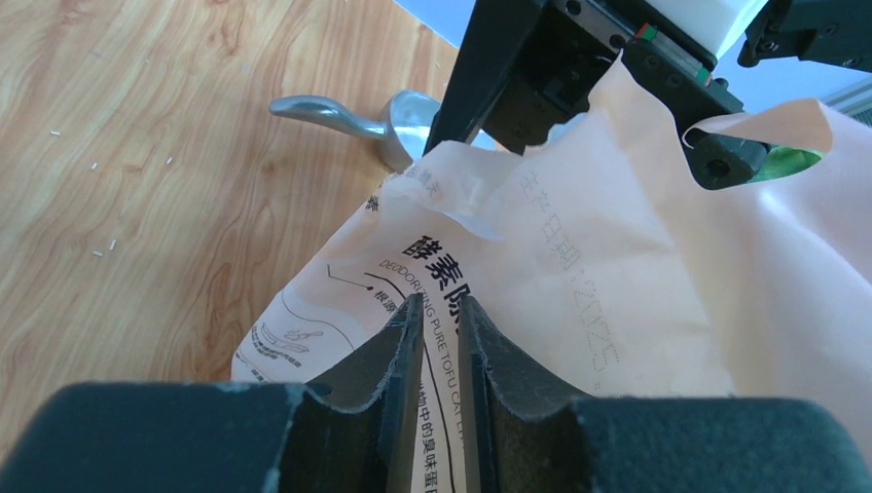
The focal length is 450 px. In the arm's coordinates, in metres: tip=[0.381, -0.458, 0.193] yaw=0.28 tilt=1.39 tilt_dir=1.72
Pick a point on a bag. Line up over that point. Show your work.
Bag: at (670, 288)
Going straight down, the gripper lands at: (439, 302)
Gap right in the picture ~ 0.030 m
Gap up in the picture ~ -0.009 m (measured parallel to the ground, though from here the point appears above the landing spot)
Picture right, in the arm's axes = (cos(yaw), sin(yaw)) = (cos(0.28), sin(0.28)) = (0.961, 0.276)
Picture up, in the arm's axes = (-sin(yaw), cos(yaw)) = (-0.276, 0.961)
Move = gap right * picture right + gap up * picture up = 0.030 * (0.961, 0.276) + (-0.009) * (-0.276, 0.961) = (0.031, 0.000) m
New position = tip + move = (0.381, -0.458) + (0.031, 0.000) = (0.412, -0.458) m
Length of the move = sqrt(0.031**2 + 0.000**2) = 0.031 m
Lined up already (within 0.02 m)? 0.031 >= 0.02, so no
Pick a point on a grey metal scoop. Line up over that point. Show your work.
Grey metal scoop: at (401, 130)
Going straight down, the gripper lands at: (439, 302)
Gap right in the picture ~ 0.056 m (measured parallel to the ground, though from here the point appears left of the landing spot)
Gap up in the picture ~ 0.200 m
Picture right, in the arm's axes = (cos(yaw), sin(yaw)) = (cos(0.28), sin(0.28)) = (0.961, 0.276)
Picture up, in the arm's axes = (-sin(yaw), cos(yaw)) = (-0.276, 0.961)
Move = gap right * picture right + gap up * picture up = 0.056 * (0.961, 0.276) + 0.200 * (-0.276, 0.961) = (-0.001, 0.208) m
New position = tip + move = (0.381, -0.458) + (-0.001, 0.208) = (0.380, -0.250) m
Length of the move = sqrt((-0.001)**2 + 0.208**2) = 0.208 m
Lined up already (within 0.02 m)? 0.208 >= 0.02, so no
